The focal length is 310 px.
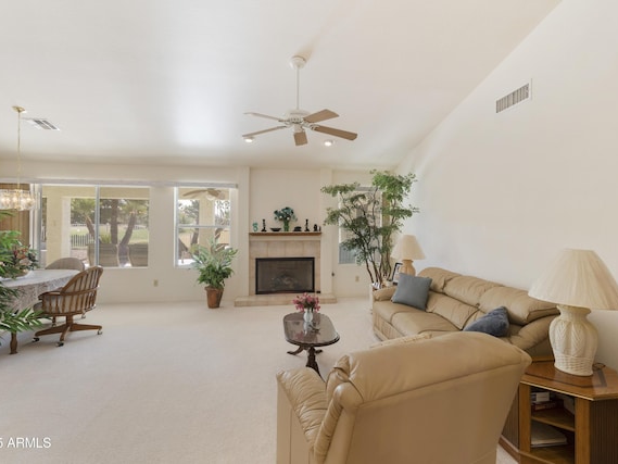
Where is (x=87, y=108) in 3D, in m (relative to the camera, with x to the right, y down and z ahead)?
(-2.72, -1.53, 3.89)

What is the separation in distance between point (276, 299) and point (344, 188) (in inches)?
93.9

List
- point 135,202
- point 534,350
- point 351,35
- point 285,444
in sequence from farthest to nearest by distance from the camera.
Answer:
point 135,202
point 351,35
point 534,350
point 285,444

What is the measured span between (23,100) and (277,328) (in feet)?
13.4

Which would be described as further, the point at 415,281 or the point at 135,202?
the point at 135,202

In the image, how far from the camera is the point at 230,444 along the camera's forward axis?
6.53ft

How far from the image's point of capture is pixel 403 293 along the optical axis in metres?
3.68

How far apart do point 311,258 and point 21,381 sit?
4.34 metres

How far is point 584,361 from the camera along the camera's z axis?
1.75m

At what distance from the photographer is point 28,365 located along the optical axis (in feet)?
10.4

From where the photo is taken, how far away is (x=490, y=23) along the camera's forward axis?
2.70 m

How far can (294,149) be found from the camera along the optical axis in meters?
5.22

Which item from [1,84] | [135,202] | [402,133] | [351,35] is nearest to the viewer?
[351,35]

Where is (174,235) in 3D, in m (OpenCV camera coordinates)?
(-2.52, 0.06, 5.88)

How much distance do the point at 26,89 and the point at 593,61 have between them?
539cm

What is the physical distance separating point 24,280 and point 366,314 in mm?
4393

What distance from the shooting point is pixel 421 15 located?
258cm

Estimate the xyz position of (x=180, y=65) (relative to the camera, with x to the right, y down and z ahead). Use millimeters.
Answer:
(-1271, -1657, 3112)

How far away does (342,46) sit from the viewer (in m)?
2.88

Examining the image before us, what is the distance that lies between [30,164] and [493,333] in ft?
23.8

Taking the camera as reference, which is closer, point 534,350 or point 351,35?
point 534,350

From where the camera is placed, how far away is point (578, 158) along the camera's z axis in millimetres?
2362

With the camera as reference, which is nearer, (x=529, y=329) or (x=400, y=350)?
(x=400, y=350)
